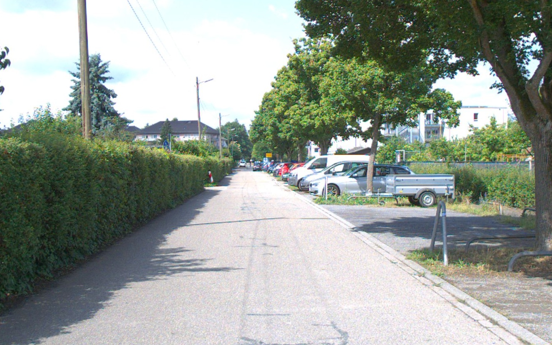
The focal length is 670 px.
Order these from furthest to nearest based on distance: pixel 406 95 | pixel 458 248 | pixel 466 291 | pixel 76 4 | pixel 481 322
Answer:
pixel 406 95 > pixel 76 4 > pixel 458 248 > pixel 466 291 > pixel 481 322

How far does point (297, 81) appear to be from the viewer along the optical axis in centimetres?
4157

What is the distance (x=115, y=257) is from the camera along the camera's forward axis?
10312 millimetres

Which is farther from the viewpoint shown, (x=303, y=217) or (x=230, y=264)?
(x=303, y=217)

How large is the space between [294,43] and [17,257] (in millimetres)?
35122

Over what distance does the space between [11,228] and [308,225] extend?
971 centimetres

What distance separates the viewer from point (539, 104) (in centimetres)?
1011

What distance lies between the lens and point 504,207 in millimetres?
20661

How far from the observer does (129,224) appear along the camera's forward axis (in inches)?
547

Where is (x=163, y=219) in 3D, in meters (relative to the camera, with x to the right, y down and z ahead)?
(-2.82, 1.14, 16.83)

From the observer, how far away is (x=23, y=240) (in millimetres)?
7199

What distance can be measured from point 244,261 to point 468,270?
3258 millimetres

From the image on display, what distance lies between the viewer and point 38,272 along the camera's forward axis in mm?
8239

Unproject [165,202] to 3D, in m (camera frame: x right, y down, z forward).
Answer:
(-3.20, 0.81, 19.45)

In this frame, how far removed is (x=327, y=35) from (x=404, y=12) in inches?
82.4

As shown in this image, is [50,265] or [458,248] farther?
[458,248]

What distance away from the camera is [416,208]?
879 inches

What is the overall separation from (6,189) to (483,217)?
1469 cm

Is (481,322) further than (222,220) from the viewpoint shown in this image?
No

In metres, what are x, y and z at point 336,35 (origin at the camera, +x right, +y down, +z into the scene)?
(1.30, -2.81, 14.48)

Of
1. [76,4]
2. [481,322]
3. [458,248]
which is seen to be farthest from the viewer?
[76,4]

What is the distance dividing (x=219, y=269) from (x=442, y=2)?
4980mm

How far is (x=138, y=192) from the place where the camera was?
1444 cm
